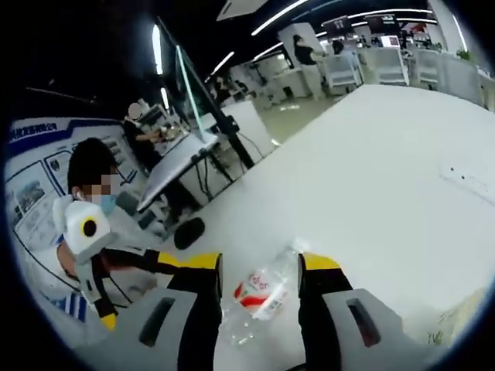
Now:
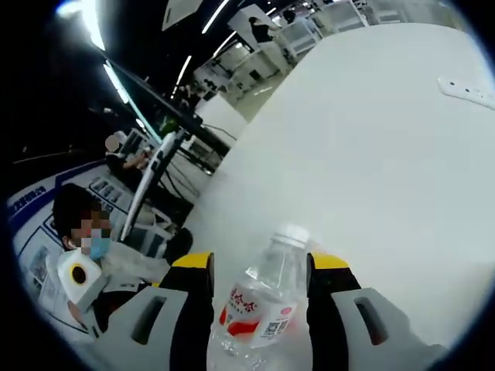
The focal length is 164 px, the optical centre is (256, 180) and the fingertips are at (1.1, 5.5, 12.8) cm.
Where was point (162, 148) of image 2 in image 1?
[206, 146]
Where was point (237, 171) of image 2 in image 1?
[258, 187]
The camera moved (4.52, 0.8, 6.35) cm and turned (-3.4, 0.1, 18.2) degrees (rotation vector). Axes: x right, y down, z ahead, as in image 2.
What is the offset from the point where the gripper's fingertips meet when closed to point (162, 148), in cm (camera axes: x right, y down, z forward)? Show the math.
In image 1: (206, 146)
Lens distortion: too large to triangulate
Depth ≈ 27.4 cm
Right of the camera ≈ -18.0 cm
Down from the camera ≈ -6.2 cm
Offset = (right, down, depth) - fingertips = (-18.0, -6.2, 27.4) - (1.1, 5.5, 12.8) = (-19.1, -11.7, 14.6) cm
Would the fingertips close on that exact spot? no
